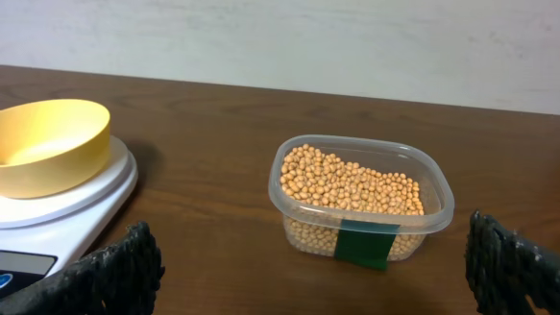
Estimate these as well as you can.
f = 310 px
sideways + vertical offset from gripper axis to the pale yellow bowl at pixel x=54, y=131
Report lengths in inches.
10.5in left; 2.2in down
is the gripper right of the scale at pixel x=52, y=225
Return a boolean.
true
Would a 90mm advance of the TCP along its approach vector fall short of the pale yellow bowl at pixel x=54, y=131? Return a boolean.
true
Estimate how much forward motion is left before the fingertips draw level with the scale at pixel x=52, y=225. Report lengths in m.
0.139m
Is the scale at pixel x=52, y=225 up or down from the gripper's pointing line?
down
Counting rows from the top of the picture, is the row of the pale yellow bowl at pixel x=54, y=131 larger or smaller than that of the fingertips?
smaller
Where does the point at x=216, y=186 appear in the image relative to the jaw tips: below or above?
above
